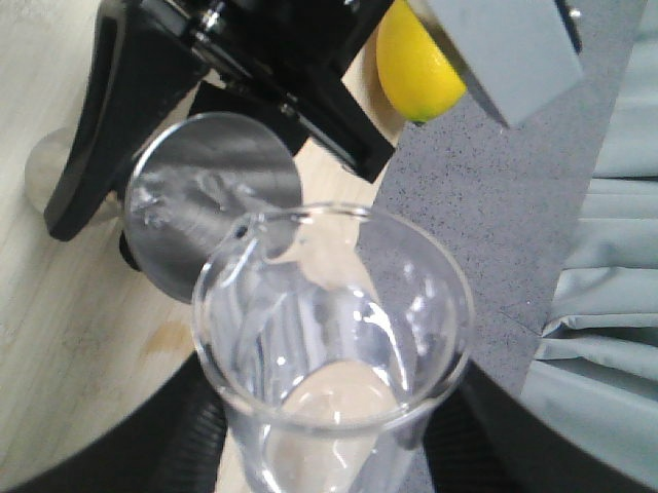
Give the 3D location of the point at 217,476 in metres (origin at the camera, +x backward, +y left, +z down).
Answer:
(-0.064, 0.015, 0.030)

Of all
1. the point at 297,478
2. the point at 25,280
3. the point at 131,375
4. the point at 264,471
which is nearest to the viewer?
the point at 264,471

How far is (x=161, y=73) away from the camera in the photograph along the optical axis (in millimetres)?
136

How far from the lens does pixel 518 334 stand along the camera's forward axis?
0.554 meters

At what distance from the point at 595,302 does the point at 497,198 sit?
17.5cm

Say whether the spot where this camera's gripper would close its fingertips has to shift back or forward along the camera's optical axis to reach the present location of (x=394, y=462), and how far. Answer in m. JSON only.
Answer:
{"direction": "back", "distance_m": 0.020}

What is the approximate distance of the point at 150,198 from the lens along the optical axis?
0.131m

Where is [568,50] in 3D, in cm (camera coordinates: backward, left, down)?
(-11.9, -5.5, -4.3)

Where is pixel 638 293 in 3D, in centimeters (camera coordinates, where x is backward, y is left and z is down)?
(-52.3, -31.5, 5.9)

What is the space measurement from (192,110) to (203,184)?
2.8 cm

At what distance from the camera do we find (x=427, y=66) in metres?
0.300

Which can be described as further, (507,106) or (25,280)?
(25,280)

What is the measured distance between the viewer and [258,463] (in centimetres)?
8.6

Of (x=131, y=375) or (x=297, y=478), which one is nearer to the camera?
(x=297, y=478)

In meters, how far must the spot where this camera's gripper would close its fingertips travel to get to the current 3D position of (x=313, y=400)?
0.016

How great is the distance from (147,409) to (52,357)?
7.61 inches

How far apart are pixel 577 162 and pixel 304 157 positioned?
0.404m

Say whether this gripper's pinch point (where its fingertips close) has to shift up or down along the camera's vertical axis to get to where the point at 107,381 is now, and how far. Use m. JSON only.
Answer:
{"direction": "down", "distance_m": 0.043}

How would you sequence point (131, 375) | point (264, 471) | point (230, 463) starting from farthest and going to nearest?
point (131, 375)
point (264, 471)
point (230, 463)

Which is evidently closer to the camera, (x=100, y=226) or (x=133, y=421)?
(x=133, y=421)

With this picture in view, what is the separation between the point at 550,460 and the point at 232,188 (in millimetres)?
101

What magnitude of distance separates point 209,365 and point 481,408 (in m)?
0.048

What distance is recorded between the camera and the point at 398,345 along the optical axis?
0.106m

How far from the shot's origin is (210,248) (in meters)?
0.138

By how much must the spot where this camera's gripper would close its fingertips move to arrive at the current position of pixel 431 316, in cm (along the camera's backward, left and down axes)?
(-0.5, -2.3, -1.2)

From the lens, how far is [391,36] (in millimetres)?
308

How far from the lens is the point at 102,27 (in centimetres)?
14.7
